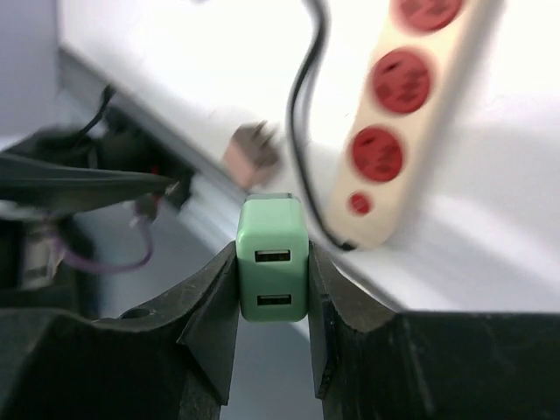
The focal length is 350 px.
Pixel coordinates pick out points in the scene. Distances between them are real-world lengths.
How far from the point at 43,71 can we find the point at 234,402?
619 mm

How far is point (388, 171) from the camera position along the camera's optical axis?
0.705 ft

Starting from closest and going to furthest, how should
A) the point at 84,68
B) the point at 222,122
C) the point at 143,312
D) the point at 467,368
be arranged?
1. the point at 467,368
2. the point at 143,312
3. the point at 222,122
4. the point at 84,68

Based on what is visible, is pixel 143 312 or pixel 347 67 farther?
pixel 347 67

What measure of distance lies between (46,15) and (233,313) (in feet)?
2.137

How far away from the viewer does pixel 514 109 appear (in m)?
0.189

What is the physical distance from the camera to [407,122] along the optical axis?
201 mm

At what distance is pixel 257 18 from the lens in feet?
0.954

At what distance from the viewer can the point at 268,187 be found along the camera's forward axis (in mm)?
333

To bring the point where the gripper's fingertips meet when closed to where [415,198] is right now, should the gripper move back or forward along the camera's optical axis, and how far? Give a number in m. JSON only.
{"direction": "forward", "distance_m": 0.090}

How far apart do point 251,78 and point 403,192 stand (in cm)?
17.8

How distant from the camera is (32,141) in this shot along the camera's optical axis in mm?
351

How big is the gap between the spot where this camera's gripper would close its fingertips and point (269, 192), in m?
0.187

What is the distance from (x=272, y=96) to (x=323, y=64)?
2.29 inches

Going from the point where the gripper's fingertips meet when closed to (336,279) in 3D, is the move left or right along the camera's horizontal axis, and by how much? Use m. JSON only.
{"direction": "right", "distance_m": 0.020}

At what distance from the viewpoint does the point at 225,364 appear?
11.8 cm

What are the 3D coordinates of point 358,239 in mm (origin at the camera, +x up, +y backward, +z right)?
(-22, -243, 50)

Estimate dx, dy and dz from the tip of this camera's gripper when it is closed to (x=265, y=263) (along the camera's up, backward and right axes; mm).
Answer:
(-1, 26, -2)

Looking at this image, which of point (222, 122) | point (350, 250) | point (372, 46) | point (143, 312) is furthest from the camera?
point (222, 122)

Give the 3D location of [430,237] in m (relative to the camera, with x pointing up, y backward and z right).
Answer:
(-0.020, -0.239, 0.100)

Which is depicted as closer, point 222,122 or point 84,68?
point 222,122

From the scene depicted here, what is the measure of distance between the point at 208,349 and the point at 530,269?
20.0cm

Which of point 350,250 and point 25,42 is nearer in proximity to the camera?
point 350,250

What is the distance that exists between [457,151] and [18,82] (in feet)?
2.216

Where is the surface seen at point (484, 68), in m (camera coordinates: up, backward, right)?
(0.079, -0.194, 0.112)

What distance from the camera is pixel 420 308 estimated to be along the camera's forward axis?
25.7 cm

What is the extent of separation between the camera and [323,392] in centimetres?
9.8
